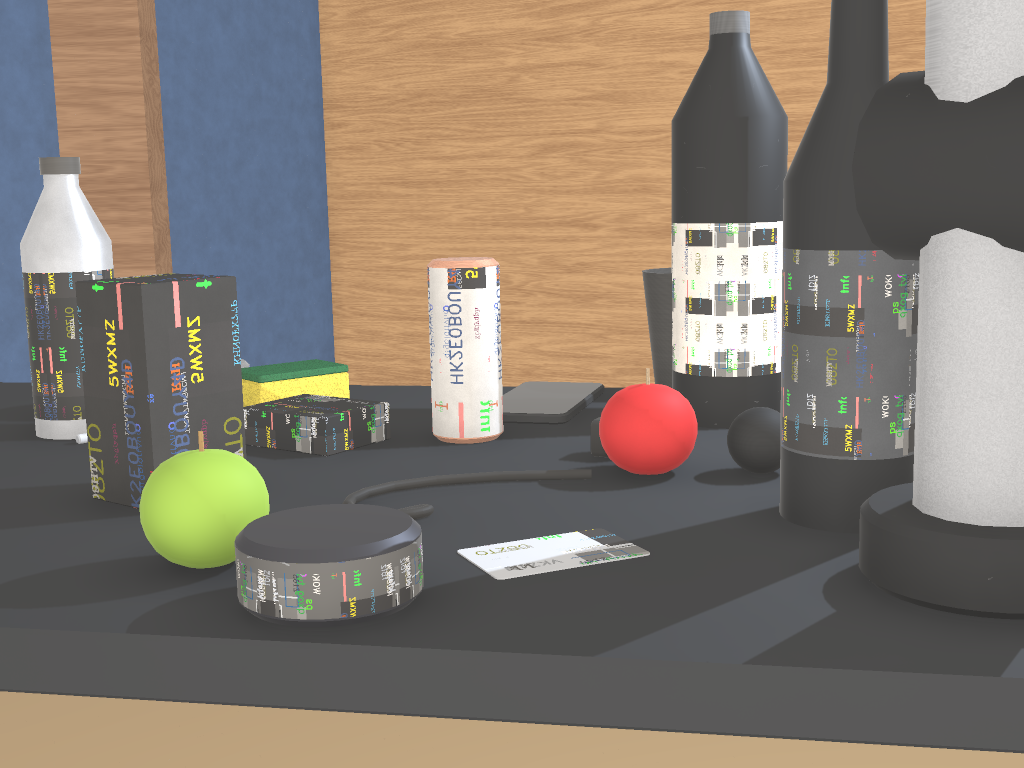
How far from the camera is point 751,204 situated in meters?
0.921

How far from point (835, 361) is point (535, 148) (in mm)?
3519

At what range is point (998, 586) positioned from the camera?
526mm

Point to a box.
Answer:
(157, 374)

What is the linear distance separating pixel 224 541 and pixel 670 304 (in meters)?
0.541

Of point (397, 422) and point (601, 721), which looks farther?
point (397, 422)

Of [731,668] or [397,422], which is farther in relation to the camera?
[397,422]

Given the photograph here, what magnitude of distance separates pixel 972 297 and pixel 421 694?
0.947ft

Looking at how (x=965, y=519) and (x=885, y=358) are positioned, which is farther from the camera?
(x=885, y=358)

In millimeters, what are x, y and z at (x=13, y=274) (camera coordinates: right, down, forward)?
(-1357, -298, 3392)

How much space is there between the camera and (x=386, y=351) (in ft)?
14.803

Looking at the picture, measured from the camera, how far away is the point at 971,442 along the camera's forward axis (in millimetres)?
545

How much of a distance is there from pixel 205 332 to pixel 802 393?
1.162 feet

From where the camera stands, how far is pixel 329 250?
4.570m

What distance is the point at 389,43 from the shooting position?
14.135 feet

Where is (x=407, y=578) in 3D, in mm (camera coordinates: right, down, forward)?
(-47, 87, 556)

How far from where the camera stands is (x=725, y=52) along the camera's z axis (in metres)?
0.929

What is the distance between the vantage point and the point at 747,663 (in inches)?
19.27
